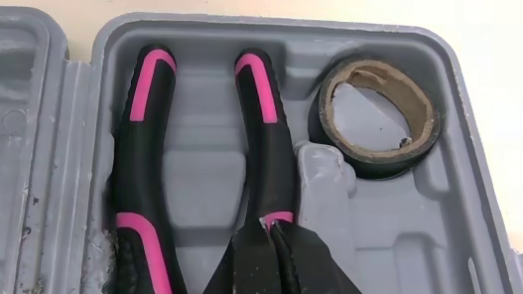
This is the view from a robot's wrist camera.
### How wide must the gripper open to fit around the black tape roll, in cm? Number only.
3.9

### Is the black tape roll or the pink-and-black pliers the nearer one?
pink-and-black pliers

